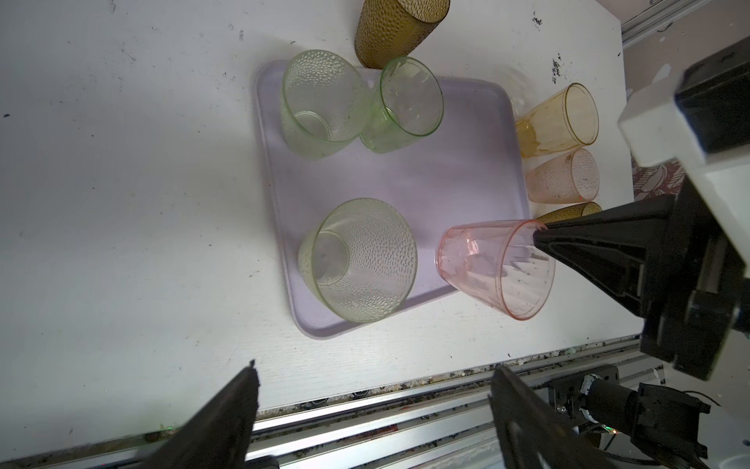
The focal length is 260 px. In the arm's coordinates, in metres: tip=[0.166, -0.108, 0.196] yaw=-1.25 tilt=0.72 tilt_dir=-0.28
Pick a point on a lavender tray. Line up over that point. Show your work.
Lavender tray: pixel (405, 190)
Spot straight below the gripper: (287, 303)
Offset right in the image ≈ 0.139 m
Offset up in the image ≈ 0.121 m
Image right, in the arm's axes = (cos(yaw), sin(yaw)) = (cos(-1.25), sin(-1.25)) = (0.315, -0.949)
Image up, in the arm's axes = (-sin(yaw), cos(yaw)) = (0.949, 0.315)
Move = offset right · image right + offset up · image up = 0.139 · (0.315, -0.949) + 0.121 · (0.949, 0.315) = (0.159, -0.094) m
Goal = tip + move = (0.166, -0.108) + (0.159, -0.094) = (0.325, -0.202) m
Distance to move = √(0.159² + (-0.094)²) = 0.185 m
Lined up to begin with (within 0.02 m)? 0.185 ≥ 0.02, so no
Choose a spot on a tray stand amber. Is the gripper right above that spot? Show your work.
Tray stand amber: pixel (559, 120)
Spot straight below the gripper: (287, 303)
Offset right in the image ≈ 0.337 m
Offset up in the image ≈ 0.214 m
Image right, in the arm's axes = (cos(yaw), sin(yaw)) = (cos(-1.25), sin(-1.25)) = (0.315, -0.949)
Image up, in the arm's axes = (-sin(yaw), cos(yaw)) = (0.949, 0.315)
Move = offset right · image right + offset up · image up = 0.337 · (0.315, -0.949) + 0.214 · (0.949, 0.315) = (0.309, -0.252) m
Goal = tip + move = (0.166, -0.108) + (0.309, -0.252) = (0.475, -0.360) m
Distance to move = √(0.309² + (-0.252)²) = 0.399 m
Lined up (within 0.02 m)? 0.399 ≥ 0.02, so no
